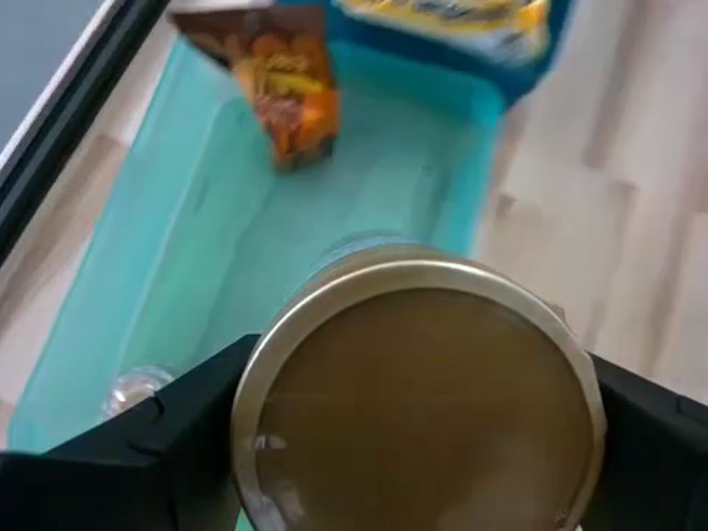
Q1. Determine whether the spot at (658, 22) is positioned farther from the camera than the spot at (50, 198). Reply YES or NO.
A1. YES

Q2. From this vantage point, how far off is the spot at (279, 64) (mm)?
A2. ~242 mm

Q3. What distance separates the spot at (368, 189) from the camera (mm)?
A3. ~322 mm

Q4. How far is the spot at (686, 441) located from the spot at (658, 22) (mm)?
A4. ~424 mm

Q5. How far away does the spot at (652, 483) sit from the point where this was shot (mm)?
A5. ~66 mm

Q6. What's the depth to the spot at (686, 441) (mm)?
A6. ~60 mm

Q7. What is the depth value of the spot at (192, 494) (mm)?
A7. ~66 mm

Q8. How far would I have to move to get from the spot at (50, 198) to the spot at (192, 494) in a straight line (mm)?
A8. ~309 mm

